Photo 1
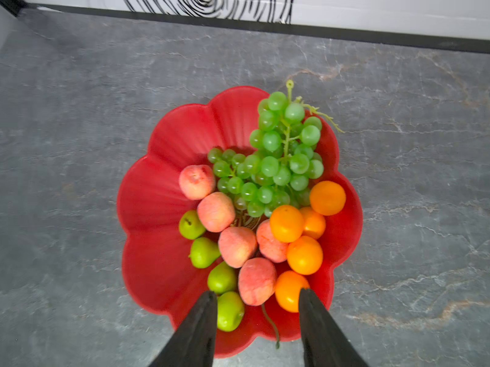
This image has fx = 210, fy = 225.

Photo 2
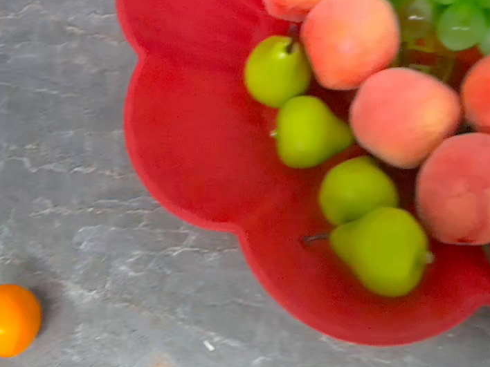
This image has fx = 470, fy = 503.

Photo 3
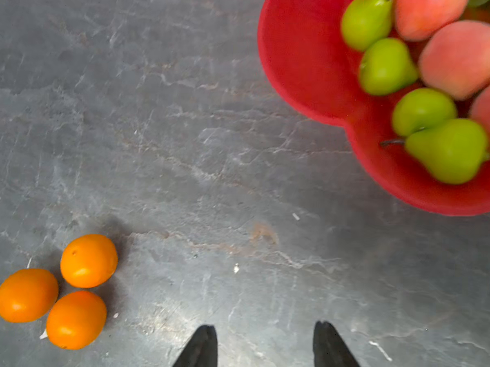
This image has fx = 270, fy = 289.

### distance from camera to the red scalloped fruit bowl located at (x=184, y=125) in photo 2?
around 213 millimeters

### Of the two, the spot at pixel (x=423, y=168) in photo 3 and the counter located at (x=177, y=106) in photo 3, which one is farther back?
the counter located at (x=177, y=106) in photo 3

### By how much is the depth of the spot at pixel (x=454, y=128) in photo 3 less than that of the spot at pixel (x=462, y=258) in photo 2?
57 millimeters

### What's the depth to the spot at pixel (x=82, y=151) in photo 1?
around 329 millimeters

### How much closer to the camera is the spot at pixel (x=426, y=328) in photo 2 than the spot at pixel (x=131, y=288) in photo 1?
49 millimeters

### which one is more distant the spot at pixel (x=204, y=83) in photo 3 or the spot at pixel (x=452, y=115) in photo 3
the spot at pixel (x=204, y=83) in photo 3

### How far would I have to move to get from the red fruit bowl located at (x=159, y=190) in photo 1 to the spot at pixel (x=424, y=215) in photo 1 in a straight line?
around 310 millimeters

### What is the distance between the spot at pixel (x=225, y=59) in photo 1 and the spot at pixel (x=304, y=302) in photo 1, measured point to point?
around 325 millimeters

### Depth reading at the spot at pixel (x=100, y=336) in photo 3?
around 205 millimeters

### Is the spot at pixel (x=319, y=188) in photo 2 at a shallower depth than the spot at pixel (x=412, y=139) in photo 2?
no

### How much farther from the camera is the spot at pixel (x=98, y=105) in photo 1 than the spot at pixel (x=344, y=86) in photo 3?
168 millimeters

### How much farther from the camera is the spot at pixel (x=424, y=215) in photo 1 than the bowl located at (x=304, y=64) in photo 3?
57 millimeters

